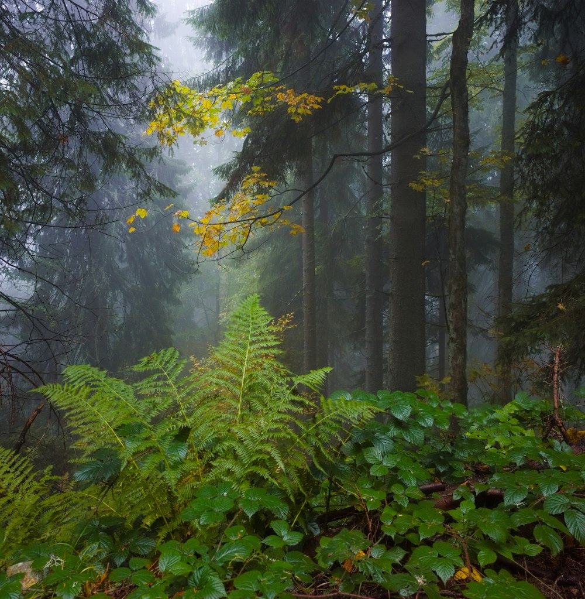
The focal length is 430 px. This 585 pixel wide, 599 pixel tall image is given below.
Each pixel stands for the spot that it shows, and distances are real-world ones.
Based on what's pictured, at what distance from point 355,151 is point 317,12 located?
20.2 feet

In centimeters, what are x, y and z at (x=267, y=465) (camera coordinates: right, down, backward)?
(-10, 67, -173)

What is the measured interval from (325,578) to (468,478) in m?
0.96

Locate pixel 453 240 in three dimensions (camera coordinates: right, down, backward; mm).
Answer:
(1623, -597, -4328)

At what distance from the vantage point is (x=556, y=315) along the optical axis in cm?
463

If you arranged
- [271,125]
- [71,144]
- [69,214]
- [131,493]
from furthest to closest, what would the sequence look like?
[71,144]
[271,125]
[69,214]
[131,493]

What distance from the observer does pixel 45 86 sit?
14.4ft

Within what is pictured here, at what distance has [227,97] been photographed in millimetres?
6438

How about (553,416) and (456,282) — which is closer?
(553,416)

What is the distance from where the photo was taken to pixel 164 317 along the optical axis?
55.6 ft

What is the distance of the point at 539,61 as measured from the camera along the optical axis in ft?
35.8

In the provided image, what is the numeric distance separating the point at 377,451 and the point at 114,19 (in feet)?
20.4

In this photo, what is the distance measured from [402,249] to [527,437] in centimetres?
428

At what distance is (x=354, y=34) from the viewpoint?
1117 cm

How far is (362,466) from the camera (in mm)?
1881

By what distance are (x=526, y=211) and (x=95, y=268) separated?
43.2 feet

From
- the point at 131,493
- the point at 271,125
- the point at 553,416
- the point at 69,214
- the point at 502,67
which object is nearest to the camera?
the point at 131,493

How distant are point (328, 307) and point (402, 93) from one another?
895 centimetres

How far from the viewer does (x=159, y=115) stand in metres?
6.08

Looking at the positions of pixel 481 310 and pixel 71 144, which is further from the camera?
pixel 71 144

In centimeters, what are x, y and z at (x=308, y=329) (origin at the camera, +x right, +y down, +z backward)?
(37, 70, -998)

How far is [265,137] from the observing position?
729 centimetres

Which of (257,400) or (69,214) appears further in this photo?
(69,214)
